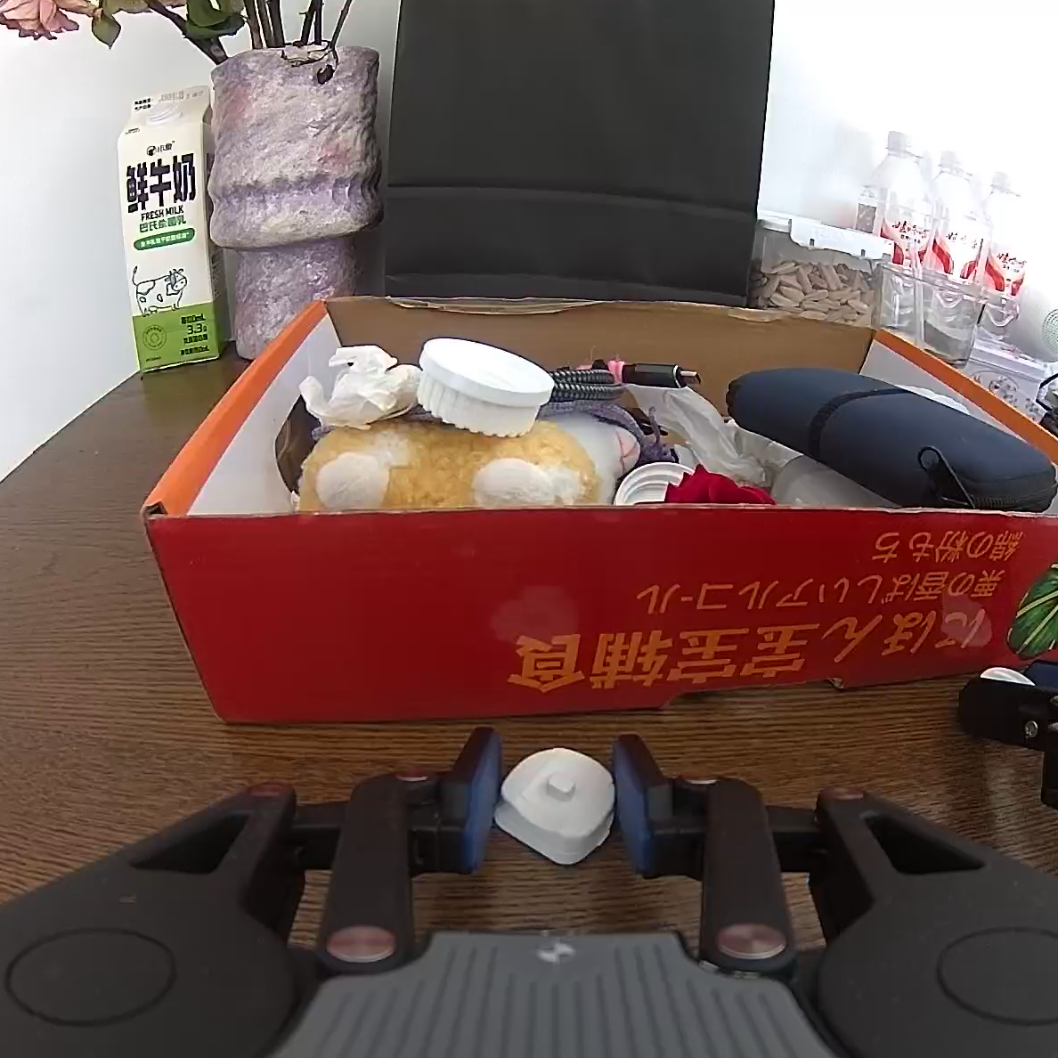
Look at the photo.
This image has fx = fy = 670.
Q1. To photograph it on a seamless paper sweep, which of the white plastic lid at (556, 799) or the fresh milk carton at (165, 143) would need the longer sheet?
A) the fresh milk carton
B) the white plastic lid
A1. A)

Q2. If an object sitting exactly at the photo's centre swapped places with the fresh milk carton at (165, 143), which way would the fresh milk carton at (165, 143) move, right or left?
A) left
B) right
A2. B)

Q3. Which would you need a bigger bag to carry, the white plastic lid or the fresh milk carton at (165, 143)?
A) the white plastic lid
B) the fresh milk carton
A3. B)

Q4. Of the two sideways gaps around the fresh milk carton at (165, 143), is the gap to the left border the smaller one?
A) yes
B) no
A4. A)

